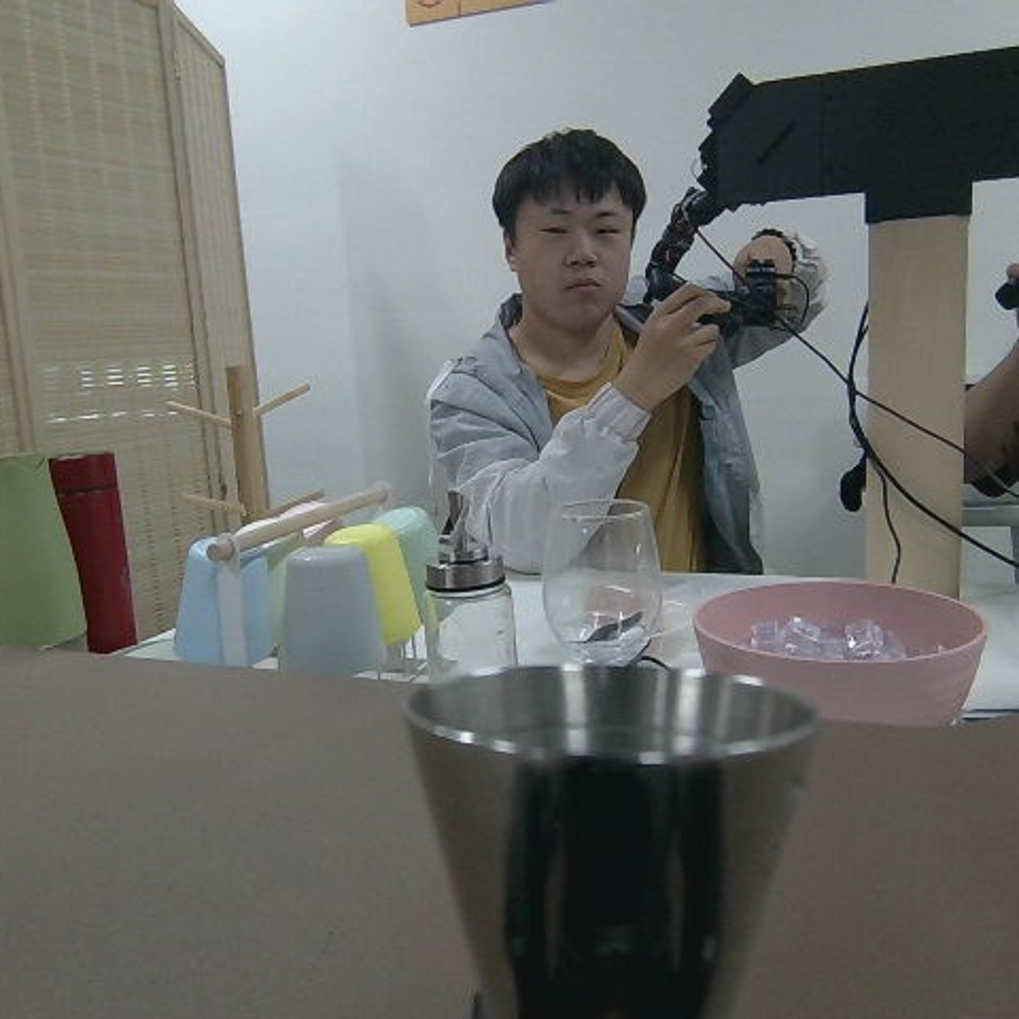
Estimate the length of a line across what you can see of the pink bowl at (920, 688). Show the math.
Physical span ≈ 17.3 cm
Edge pixels: (698, 639), (977, 660)
Span in pixels = √((977 - 698)² + (660 - 639)²) = 280 px
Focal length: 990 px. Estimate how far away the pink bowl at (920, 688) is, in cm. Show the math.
Distance from the camera = focal length × physical span / span in pixels = 990 × 17.3 / 280 = 61.2 cm
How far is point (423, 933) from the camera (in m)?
0.345
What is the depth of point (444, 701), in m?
0.246
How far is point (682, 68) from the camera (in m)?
2.255
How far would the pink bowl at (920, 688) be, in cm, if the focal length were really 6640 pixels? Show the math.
Distance from the camera = focal length × physical span / span in pixels = 6640 × 17.3 / 280 = 410.3 cm
